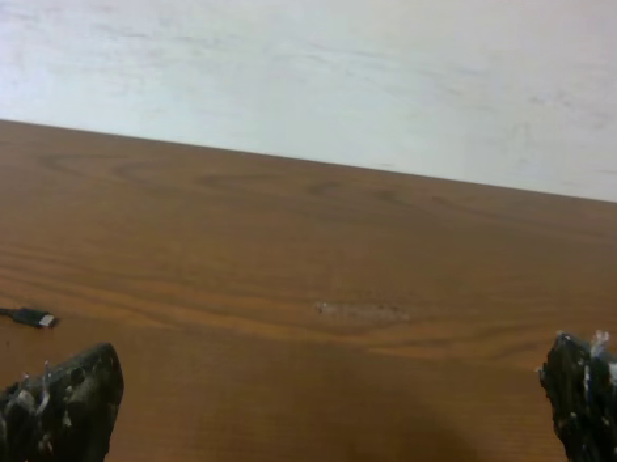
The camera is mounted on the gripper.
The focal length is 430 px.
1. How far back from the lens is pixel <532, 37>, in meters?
~0.509 meters
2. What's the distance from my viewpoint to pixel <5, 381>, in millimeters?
~268 millimeters
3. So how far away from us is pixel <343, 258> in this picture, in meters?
~0.419 meters
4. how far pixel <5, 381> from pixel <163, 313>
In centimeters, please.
~10.3 centimeters
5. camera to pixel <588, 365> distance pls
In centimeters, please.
~7.9 centimeters
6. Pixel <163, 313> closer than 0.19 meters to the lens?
no
